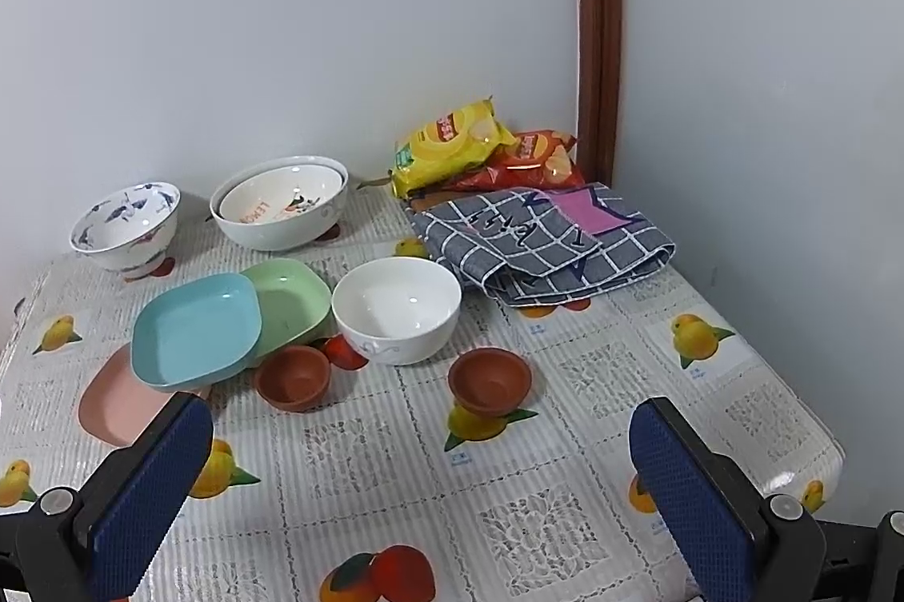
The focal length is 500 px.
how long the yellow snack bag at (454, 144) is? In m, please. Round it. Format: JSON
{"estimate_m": 0.17}
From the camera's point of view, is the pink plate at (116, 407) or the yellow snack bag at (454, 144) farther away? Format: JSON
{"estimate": "yellow snack bag"}
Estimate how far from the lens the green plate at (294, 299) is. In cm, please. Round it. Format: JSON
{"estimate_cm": 56}
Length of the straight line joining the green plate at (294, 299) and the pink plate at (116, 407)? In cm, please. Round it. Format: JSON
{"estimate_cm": 24}
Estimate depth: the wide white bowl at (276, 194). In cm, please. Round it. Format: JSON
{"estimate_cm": 72}
